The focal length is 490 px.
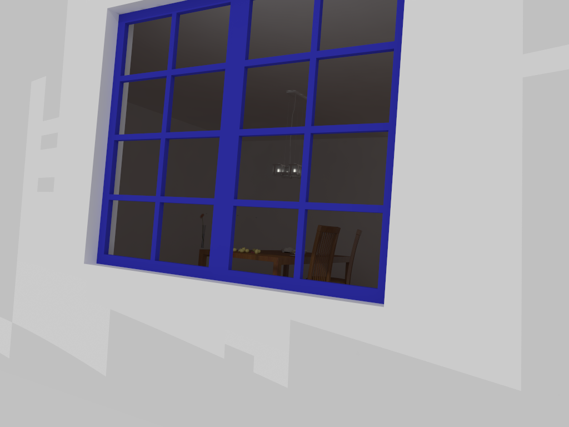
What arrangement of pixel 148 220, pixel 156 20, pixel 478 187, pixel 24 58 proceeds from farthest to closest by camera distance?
pixel 148 220 → pixel 156 20 → pixel 24 58 → pixel 478 187

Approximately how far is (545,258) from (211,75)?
4058 mm

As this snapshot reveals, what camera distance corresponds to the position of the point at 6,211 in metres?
3.09

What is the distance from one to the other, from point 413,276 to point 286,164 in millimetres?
6407

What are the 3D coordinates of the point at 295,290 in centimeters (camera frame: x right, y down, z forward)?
(5, 34, 216)

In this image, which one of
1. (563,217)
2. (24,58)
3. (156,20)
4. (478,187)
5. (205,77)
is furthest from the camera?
(205,77)

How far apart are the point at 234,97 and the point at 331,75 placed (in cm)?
254

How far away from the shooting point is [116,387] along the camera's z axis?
252 centimetres

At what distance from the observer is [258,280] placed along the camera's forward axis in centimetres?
225

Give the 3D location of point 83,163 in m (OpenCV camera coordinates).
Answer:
(-1.13, -0.28, 2.77)

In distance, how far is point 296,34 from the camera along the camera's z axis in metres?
3.81

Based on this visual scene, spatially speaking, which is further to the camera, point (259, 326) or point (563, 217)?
point (259, 326)

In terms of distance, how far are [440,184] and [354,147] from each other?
5.86 meters

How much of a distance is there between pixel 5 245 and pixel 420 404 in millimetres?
2615

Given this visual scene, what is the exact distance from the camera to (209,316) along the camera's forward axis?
227cm

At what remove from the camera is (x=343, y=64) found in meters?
4.39

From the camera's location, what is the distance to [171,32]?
8.60 feet

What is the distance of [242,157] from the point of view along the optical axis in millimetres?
8569

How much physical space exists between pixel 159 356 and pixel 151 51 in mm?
3020

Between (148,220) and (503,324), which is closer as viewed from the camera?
(503,324)

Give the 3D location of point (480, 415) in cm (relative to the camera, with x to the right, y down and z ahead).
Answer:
(67, 69, 168)

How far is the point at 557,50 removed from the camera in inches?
64.8

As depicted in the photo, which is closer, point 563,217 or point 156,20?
point 563,217
